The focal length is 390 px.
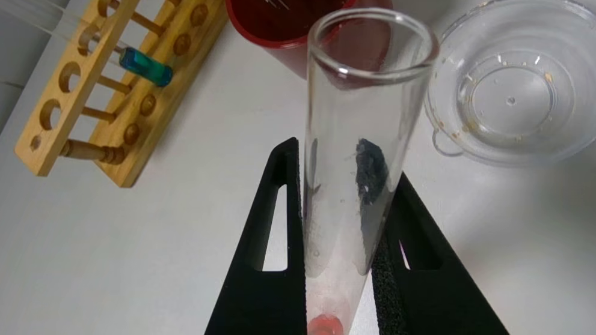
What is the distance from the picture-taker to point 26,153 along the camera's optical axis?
0.28m

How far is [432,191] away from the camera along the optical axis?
24.1cm

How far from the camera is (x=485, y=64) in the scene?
23.7 cm

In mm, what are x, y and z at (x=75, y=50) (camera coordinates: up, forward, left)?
(82, 267, 155)

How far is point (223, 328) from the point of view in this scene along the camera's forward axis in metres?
0.07

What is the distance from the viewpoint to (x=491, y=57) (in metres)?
0.24

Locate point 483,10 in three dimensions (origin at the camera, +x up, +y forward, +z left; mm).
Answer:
(98, 239, -115)

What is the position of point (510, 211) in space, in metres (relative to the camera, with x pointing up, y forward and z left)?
(-0.025, 0.221, -0.122)

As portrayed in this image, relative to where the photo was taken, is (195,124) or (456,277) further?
(195,124)

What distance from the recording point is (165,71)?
323 mm

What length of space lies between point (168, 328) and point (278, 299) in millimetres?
281

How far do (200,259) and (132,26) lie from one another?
9.31 inches

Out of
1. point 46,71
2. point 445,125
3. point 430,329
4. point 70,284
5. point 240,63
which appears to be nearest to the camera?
point 430,329

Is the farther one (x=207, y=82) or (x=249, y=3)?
(x=207, y=82)

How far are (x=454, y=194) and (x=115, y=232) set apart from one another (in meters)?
0.29

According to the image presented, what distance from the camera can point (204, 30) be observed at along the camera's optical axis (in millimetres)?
319

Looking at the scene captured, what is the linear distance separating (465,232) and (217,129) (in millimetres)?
199

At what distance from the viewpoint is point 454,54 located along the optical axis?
0.24 metres

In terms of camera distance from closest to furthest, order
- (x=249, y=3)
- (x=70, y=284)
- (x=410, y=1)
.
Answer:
(x=249, y=3) < (x=410, y=1) < (x=70, y=284)

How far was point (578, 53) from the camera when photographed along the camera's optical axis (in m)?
0.21

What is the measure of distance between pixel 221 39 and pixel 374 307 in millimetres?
241

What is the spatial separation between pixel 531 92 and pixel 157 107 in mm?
277

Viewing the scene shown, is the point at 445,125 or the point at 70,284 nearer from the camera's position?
the point at 445,125
